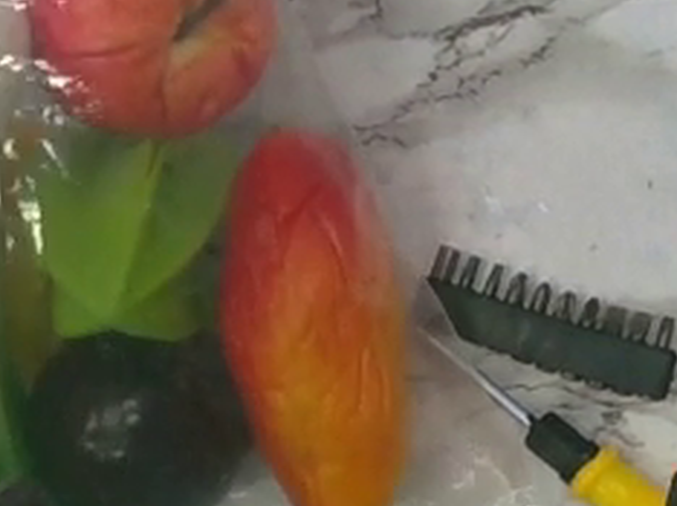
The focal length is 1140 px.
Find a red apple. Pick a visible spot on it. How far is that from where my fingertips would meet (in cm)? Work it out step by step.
Where the fingertips would meet: at (354, 503), depth ≈ 14.9 cm
Red apple: at (151, 13), depth ≈ 28.2 cm
Ahead = object depth - fingertip depth = 28.2 - 14.9 = 13.3 cm
Right of the fingertips ≈ -5.6 cm
Down from the fingertips ≈ -10.4 cm
Distance = √(ahead² + right² + down²) = √(13.3² + (-5.6)² + (-10.4)²) = 17.8 cm
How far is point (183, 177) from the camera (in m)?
0.30
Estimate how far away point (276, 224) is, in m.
0.29
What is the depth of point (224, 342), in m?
0.30
